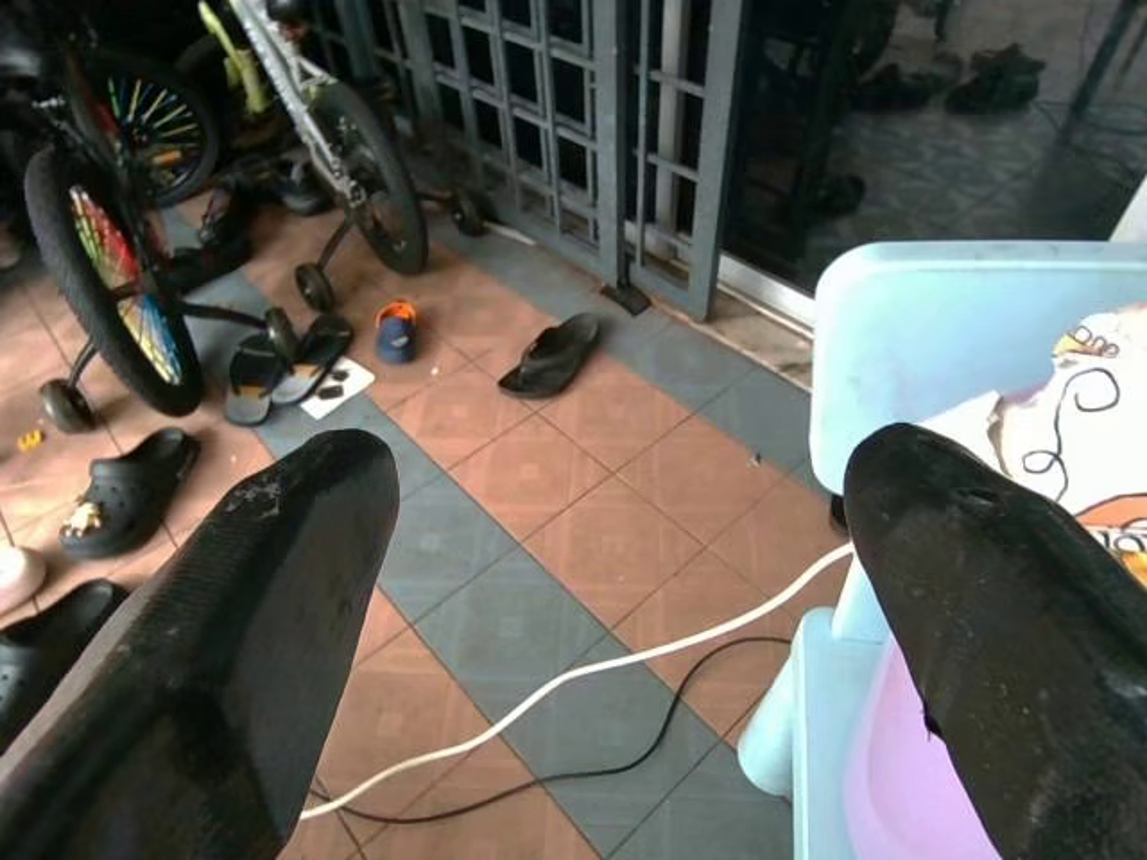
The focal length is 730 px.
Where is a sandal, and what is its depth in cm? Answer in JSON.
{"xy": [117, 515], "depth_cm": 103.6}
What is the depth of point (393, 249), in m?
1.410
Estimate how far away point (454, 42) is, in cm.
135.4
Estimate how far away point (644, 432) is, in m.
1.151
